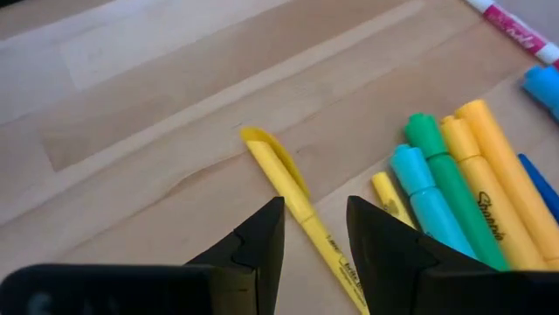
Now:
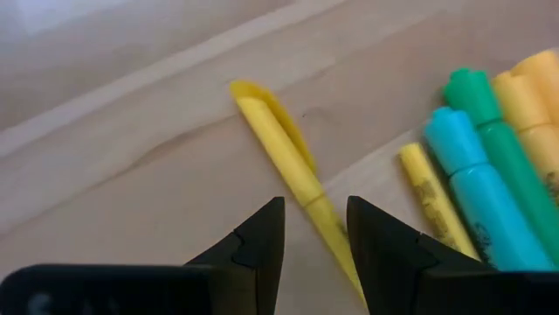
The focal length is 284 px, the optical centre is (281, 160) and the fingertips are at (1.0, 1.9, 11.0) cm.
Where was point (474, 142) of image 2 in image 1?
[425, 170]
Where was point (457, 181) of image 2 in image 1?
[414, 201]
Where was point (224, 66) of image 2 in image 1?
[233, 113]
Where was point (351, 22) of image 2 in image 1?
[332, 75]
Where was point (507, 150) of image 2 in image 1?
[449, 176]
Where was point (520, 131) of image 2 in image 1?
[459, 161]
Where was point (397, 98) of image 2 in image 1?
[369, 136]
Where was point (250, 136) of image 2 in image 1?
[257, 169]
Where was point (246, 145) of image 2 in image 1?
[254, 177]
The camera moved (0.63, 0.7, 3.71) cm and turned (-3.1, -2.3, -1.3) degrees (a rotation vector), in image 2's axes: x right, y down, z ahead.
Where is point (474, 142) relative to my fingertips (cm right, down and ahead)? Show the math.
Same point in image 1: (425, 170)
Lens distortion: small
Corrected for the turn = (425, 170) rotated by (3.1, 2.3, 1.3) degrees = (439, 158)
Disparity in x = 439 - 474 = -35 px
Pixels from centre = 439 - 281 = 158 px
Depth = (focal length * move right - pixels from centre * move ahead) / disparity = (284 * 0.63 - 158 * 3.71) / (-35) = (178.92 - 586.18) / (-35) = -407.26 / (-35) = 11.6 cm
Right of the camera = (x - centre x) * depth / focal length = (474 - 281) * 11.6 / 284 = 7.9 cm
Down from the camera = (y - centre y) * depth / focal length = (142 - 160) * 11.6 / 284 = -0.7 cm
From the fingertips = (right, down, depth) - fingertips = (7.9, -0.7, 11.6) - (1.0, 1.9, 11.0) = (6.9, -2.6, 0.6) cm
Between the fingers? no
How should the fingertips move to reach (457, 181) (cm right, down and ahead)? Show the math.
Same point in image 1: (414, 201)
Lens distortion: small
Corrected for the turn = (414, 201) rotated by (3.1, 2.3, 1.3) degrees = (426, 189)
Disparity in x = 426 - 457 = -31 px
Pixels from centre = 426 - 281 = 145 px
Depth = (focal length * move right - pixels from centre * move ahead) / disparity = (284 * 0.63 - 145 * 3.71) / (-31) = (178.92 - 537.95) / (-31) = -359.03 / (-31) = 11.6 cm
Right of the camera = (x - centre x) * depth / focal length = (457 - 281) * 11.6 / 284 = 7.2 cm
Down from the camera = (y - centre y) * depth / focal length = (181 - 160) * 11.6 / 284 = 0.9 cm
From the fingertips = (right, down, depth) - fingertips = (7.2, 0.9, 11.6) - (1.0, 1.9, 11.0) = (6.2, -1.0, 0.6) cm
Between the fingers? no
